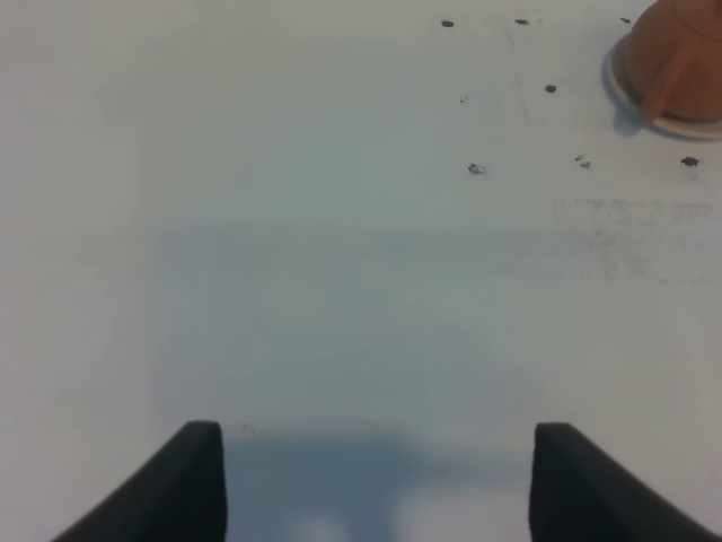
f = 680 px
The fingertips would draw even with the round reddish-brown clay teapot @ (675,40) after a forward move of 0.331 metres.
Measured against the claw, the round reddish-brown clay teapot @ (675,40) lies right.
